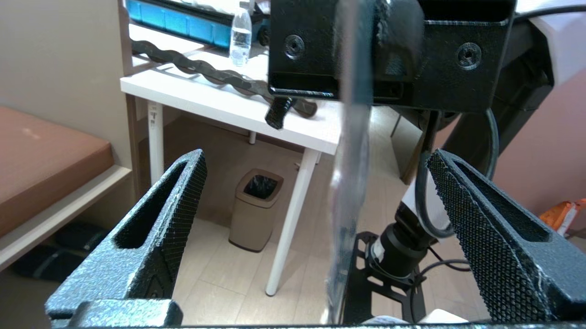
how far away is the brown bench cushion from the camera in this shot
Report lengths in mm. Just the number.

752

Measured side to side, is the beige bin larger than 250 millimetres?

no

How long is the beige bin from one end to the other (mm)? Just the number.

354

